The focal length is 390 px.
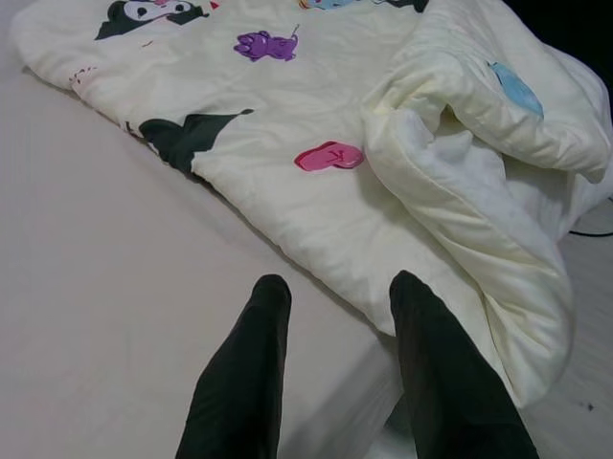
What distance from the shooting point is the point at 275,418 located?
7.2 cm

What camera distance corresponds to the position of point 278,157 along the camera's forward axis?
1.443ft

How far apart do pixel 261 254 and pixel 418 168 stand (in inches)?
7.75

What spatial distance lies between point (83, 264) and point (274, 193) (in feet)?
0.78

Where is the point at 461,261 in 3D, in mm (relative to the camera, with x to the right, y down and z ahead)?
(123, 26, 318)

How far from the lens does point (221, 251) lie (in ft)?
1.42

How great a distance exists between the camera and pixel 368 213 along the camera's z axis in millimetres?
376

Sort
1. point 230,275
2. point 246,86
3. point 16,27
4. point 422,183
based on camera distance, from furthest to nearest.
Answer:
point 16,27 → point 246,86 → point 230,275 → point 422,183

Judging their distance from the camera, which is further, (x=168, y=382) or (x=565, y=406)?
(x=565, y=406)

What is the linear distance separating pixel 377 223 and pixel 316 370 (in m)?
0.15

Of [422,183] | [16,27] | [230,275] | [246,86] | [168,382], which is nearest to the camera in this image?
[422,183]

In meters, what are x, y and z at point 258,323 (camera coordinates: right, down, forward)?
(-0.011, 0.019, 0.079)

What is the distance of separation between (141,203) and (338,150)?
0.836 feet

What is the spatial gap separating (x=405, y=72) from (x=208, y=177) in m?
0.24

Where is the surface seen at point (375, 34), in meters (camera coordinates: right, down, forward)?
(0.101, -0.304, 0.604)

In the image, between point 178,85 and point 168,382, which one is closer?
point 168,382

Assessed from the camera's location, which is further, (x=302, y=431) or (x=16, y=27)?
(x=16, y=27)

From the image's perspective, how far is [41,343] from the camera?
15.48 inches

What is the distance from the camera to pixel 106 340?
387mm

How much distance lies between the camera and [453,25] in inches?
18.34

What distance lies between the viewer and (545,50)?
497mm

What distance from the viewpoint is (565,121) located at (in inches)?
16.50

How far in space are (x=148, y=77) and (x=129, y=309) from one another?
0.34 m
